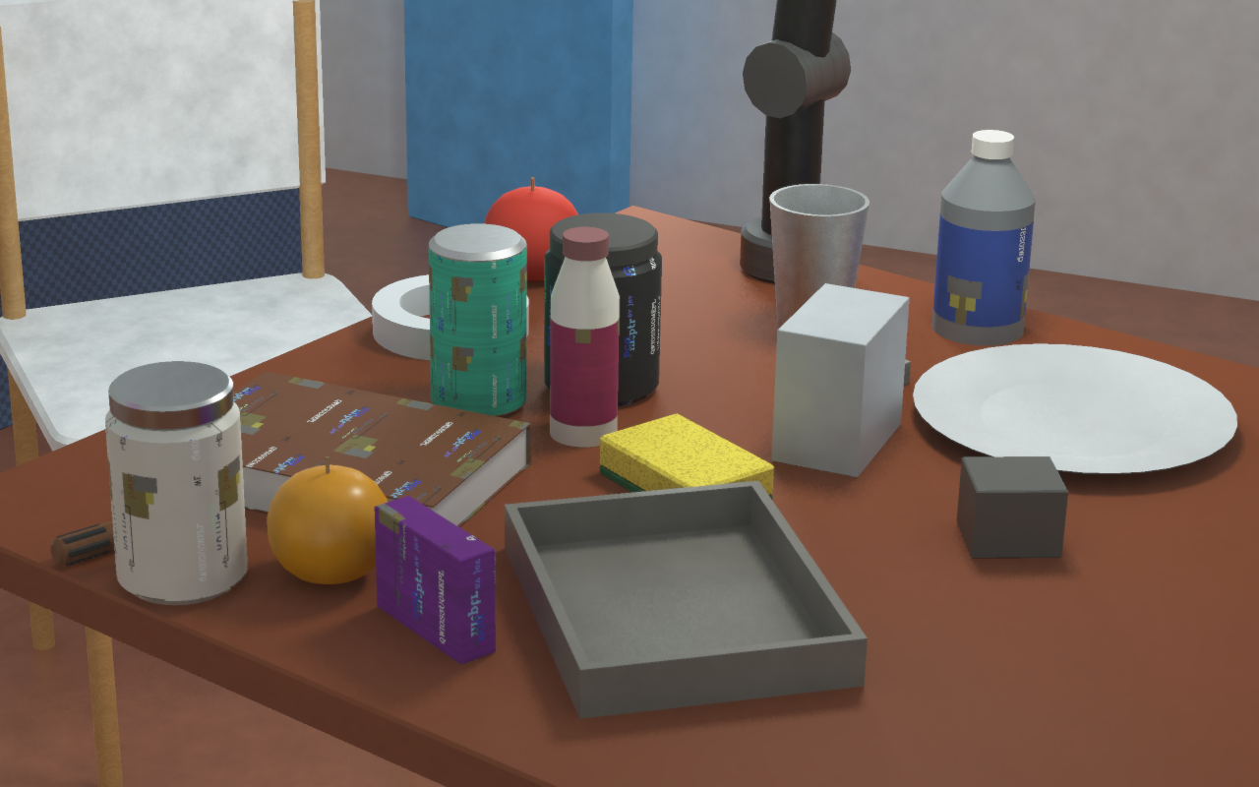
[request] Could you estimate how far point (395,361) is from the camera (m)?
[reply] 1.74 m
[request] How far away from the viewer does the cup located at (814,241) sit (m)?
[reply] 1.73 m
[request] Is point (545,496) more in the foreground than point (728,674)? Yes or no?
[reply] No
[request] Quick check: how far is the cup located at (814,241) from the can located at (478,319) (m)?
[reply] 0.27 m
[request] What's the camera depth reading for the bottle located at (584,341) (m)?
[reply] 1.58 m
